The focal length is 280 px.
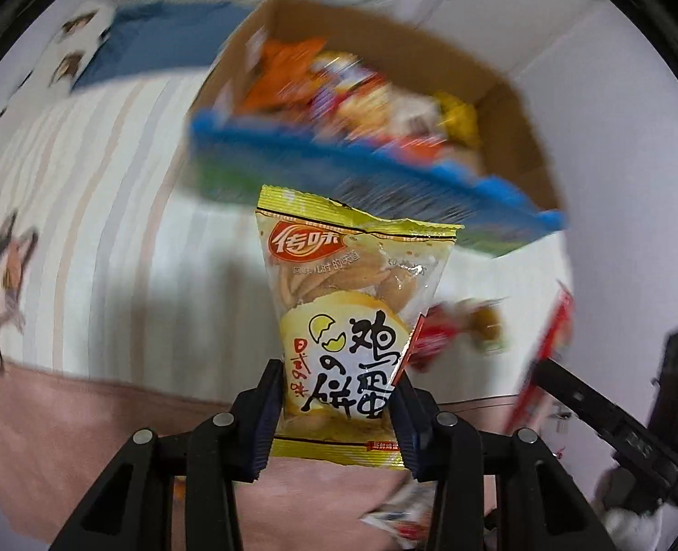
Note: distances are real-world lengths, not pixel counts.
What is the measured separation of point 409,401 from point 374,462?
1.43 inches

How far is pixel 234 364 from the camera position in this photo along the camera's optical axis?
199 mm

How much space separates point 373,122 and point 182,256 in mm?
221

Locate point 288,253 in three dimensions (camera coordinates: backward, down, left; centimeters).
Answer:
(-9.1, -0.7, 1.6)

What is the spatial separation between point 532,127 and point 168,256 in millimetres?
437

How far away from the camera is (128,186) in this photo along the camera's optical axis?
191 millimetres

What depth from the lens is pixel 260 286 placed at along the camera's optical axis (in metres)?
0.22

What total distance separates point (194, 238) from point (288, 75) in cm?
19.7

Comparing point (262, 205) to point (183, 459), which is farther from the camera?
point (262, 205)

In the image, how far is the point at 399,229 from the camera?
0.293ft

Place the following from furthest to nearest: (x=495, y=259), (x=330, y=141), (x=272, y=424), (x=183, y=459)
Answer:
(x=495, y=259) > (x=330, y=141) > (x=272, y=424) > (x=183, y=459)

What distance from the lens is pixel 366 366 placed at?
0.09 meters

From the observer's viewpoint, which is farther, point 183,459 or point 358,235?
point 358,235

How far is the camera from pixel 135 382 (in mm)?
168

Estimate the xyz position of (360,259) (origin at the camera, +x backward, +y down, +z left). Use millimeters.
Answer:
(-89, -5, -7)

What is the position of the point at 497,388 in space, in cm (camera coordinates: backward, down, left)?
(-26.9, 12.8, -18.5)

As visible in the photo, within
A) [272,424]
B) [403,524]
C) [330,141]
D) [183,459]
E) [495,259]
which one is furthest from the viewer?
[495,259]

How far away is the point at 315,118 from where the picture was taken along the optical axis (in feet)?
0.80

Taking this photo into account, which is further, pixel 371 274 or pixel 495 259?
pixel 495 259

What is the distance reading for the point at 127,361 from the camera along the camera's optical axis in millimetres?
168

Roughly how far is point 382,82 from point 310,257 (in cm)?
30.4

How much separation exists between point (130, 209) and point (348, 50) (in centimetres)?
31.4

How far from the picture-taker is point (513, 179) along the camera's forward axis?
0.30 metres
